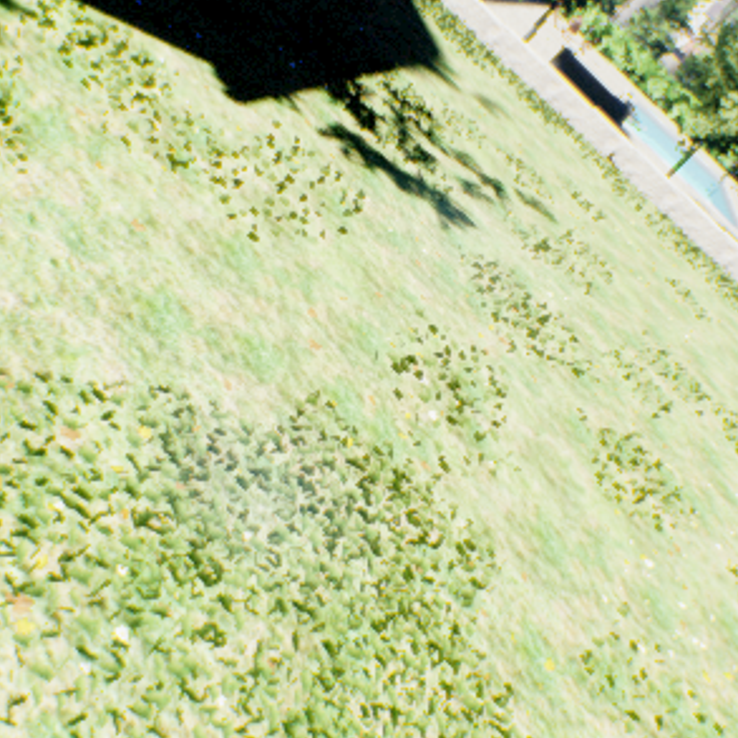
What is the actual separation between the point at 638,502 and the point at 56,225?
7.04 m

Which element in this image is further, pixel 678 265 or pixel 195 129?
pixel 678 265

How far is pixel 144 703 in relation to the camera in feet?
13.7

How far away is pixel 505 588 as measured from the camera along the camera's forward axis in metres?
6.80

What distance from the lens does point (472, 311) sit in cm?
1026

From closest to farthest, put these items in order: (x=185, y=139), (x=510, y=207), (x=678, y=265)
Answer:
(x=185, y=139)
(x=510, y=207)
(x=678, y=265)

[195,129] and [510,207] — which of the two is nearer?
[195,129]

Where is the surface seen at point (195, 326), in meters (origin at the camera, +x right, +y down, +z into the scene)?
(-1.39, -0.36, 6.45)

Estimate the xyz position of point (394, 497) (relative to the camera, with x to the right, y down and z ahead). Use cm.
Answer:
(21, 104, 662)

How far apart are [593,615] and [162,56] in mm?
7674

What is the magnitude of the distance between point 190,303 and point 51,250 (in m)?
1.15

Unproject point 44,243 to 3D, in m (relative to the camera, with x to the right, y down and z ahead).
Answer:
(-2.41, -0.94, 5.96)

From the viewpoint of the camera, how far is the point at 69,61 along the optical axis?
7810 mm

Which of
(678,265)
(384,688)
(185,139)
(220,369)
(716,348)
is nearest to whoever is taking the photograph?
(384,688)

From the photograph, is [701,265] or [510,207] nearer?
[510,207]

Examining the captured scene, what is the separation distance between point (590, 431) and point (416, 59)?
10.9 meters

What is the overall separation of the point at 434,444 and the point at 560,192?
1195 centimetres

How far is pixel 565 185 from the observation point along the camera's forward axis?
18786 millimetres

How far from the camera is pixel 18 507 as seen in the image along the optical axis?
4.43m

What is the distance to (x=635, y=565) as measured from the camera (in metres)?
8.54

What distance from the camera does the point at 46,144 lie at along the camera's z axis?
6781 millimetres

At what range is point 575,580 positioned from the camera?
7.58 metres

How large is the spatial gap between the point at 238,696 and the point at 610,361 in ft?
30.4
